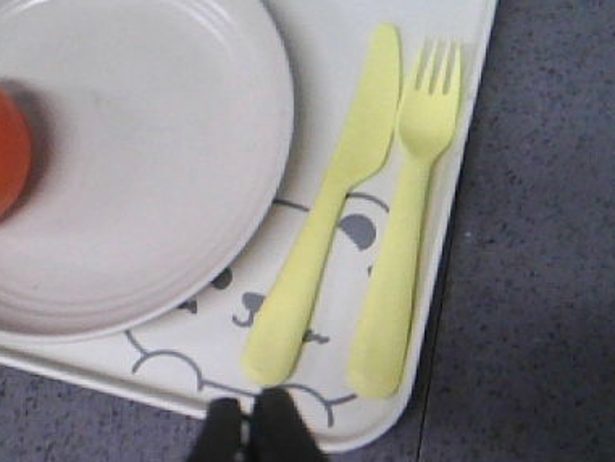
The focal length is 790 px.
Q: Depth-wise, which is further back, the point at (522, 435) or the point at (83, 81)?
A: The point at (83, 81)
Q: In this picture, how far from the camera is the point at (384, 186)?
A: 35.0 cm
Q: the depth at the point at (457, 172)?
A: 34.3 cm
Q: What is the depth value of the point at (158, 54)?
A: 37.8 cm
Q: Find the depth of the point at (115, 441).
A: 33.1 cm
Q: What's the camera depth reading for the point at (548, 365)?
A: 33.0 cm
